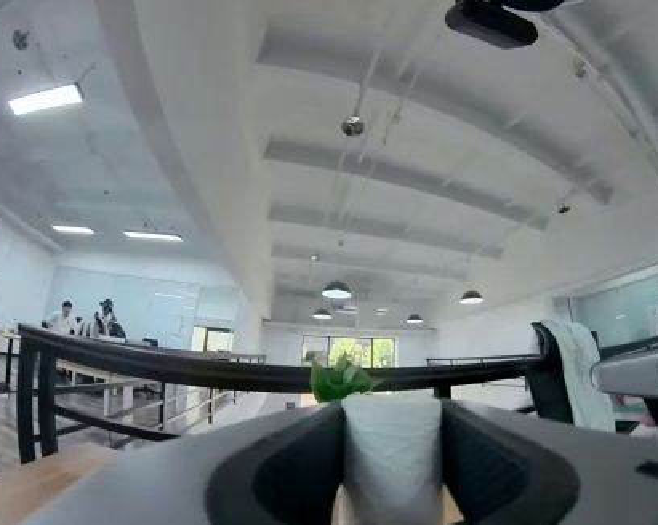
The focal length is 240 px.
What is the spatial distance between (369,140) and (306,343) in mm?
4806

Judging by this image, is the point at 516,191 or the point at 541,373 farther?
the point at 516,191

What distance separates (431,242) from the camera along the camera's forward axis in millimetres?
4693

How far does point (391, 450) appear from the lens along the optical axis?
0.232ft

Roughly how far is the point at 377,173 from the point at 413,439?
367.9 cm

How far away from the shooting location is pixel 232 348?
4.704 m

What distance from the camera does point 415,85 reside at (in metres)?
2.137

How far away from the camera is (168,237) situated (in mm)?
4436

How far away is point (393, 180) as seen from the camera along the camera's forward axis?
3.424 m

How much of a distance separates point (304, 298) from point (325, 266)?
109.1cm

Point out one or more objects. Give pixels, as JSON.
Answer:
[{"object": "black railing", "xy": [162, 370]}]

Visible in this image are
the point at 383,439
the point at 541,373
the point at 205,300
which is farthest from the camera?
the point at 205,300

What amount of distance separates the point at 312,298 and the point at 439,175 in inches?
169.81

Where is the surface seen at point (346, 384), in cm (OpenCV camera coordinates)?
(2.4, 21.6, 39.6)

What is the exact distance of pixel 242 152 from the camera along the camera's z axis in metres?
2.720

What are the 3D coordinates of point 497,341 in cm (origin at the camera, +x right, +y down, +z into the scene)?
(385.2, 185.3, 453.8)

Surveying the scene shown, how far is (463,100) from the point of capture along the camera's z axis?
211.4cm
